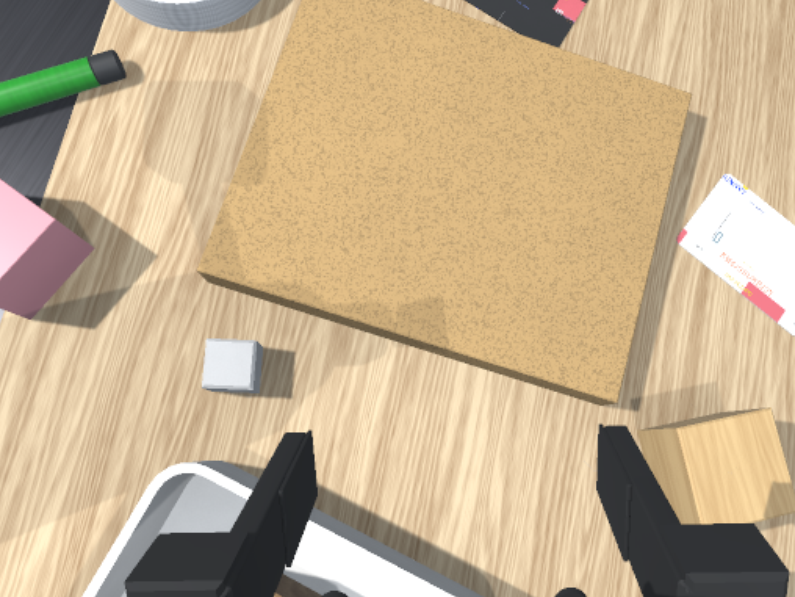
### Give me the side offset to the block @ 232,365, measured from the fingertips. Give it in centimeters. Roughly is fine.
Left by 10 cm

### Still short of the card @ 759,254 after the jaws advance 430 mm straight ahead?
Nope

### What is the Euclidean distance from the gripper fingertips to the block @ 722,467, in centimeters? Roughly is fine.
20 cm

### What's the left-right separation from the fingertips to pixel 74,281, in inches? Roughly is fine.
Left by 7 in

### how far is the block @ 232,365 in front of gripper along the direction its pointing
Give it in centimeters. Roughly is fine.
15 cm

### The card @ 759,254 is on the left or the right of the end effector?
Right

